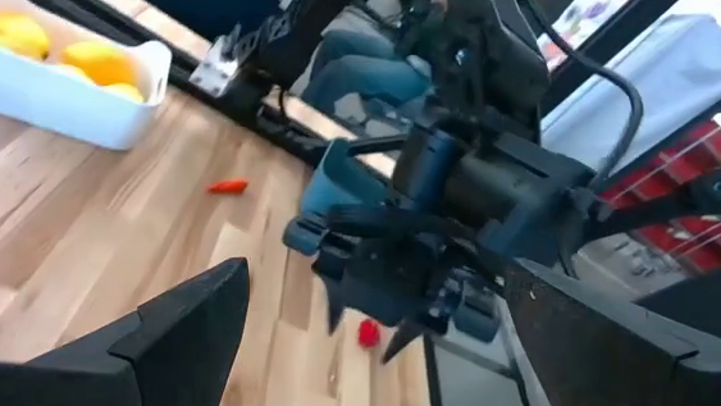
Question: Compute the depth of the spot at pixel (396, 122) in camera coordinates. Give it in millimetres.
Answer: 2185 millimetres

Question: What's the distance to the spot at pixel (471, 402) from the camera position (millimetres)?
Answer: 1876 millimetres

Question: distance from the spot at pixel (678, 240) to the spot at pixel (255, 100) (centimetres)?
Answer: 554.8 centimetres

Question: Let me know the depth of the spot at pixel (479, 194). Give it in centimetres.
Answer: 25.6 centimetres

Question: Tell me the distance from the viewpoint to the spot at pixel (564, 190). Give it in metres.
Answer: 0.238 metres

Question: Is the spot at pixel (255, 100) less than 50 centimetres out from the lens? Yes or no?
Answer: no

